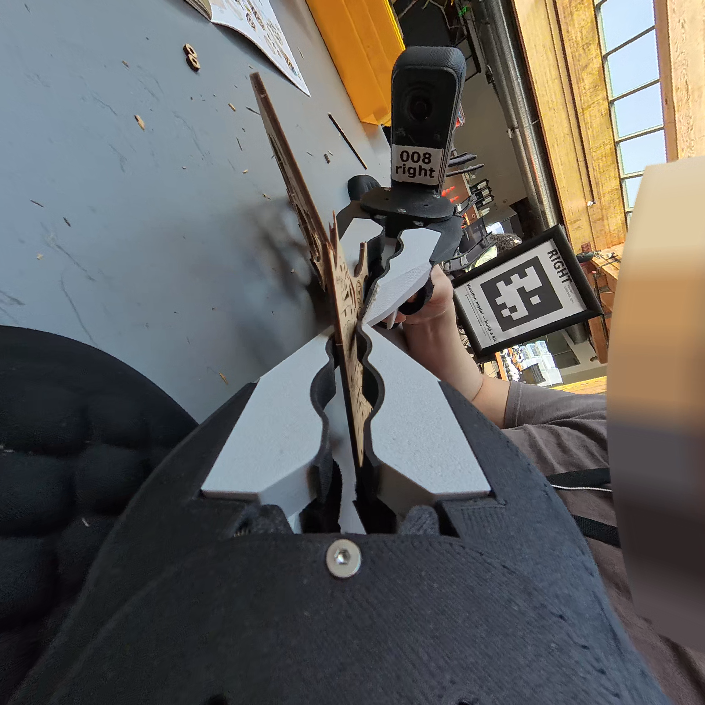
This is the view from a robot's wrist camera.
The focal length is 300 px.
* **the long wooden strip at (282, 145) depth estimate:** 109 millimeters
* **pixel (275, 354) depth value:** 167 millimeters
* **camera depth of the grey table at (114, 191):** 118 millimeters
* **3D dist the grey table at (114, 191) to the long wooden strip at (282, 145):** 71 millimeters
* **range offset pixel (643, 152) behind pixel (490, 247):** 1774 millimeters
* **farther from lens, pixel (660, 131) or pixel (477, 477):** Pixel (660, 131)
* **farthest of pixel (624, 60) and pixel (249, 449):** Pixel (624, 60)
